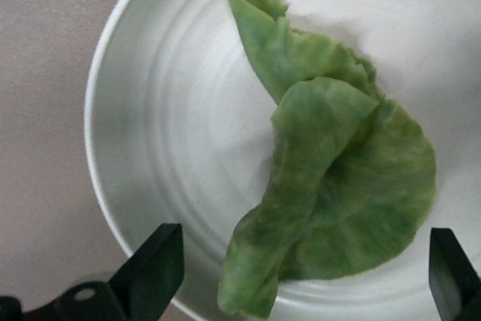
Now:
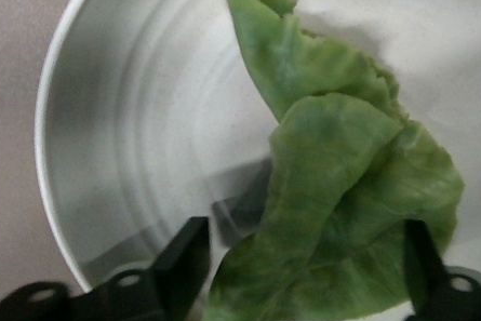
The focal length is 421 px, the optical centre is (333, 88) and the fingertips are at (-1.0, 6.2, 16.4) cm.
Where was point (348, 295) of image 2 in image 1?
[345, 254]
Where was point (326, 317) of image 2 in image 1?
[328, 274]
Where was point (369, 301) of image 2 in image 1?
[363, 258]
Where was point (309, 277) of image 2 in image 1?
[310, 236]
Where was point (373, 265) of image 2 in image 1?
[365, 226]
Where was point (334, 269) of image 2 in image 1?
[332, 230]
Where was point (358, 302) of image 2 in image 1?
[354, 260]
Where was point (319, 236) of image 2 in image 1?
[315, 196]
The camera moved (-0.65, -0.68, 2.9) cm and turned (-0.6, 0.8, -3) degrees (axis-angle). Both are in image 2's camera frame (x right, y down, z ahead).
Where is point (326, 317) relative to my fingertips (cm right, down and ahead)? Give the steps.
Same point in image 1: (328, 274)
Lens distortion: small
Without the rotation = (328, 274) rotated by (0.6, -0.8, 3) degrees = (313, 268)
Disparity in y = 268 - 317 = -49 px
Pixels from centre = 268 - 88 = 180 px
Depth = (focal length * move down - pixels from centre * move ahead) / disparity = (421 * (-0.68) - 180 * 2.9) / (-49) = (-286.28 - 522) / (-49) = -808.28 / (-49) = 16.5 cm
Right of the camera = (x - centre x) * depth / focal length = (326 - 333) * 16.5 / 421 = -0.3 cm
Down from the camera = (y - centre y) * depth / focal length = (317 - 88) * 16.5 / 421 = 9.0 cm
From the fingertips = (right, down, depth) - fingertips = (-0.3, 9.0, 16.5) - (-1.0, 6.2, 16.4) = (0.7, 2.8, 0.1) cm
Between the fingers? no
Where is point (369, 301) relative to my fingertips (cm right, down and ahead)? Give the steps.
Same point in image 1: (363, 258)
Lens distortion: small
Without the rotation = (363, 258) rotated by (0.6, -0.8, 3) degrees = (348, 254)
Disparity in y = 254 - 301 = -47 px
Pixels from centre = 254 - 88 = 166 px
Depth = (focal length * move down - pixels from centre * move ahead) / disparity = (421 * (-0.68) - 166 * 2.9) / (-47) = (-286.28 - 481.4) / (-47) = -767.68 / (-47) = 16.3 cm
Right of the camera = (x - centre x) * depth / focal length = (369 - 333) * 16.3 / 421 = 1.4 cm
Down from the camera = (y - centre y) * depth / focal length = (301 - 88) * 16.3 / 421 = 8.2 cm
From the fingertips = (right, down, depth) - fingertips = (1.4, 8.2, 16.3) - (-1.0, 6.2, 16.4) = (2.4, 2.0, -0.1) cm
Between the fingers? no
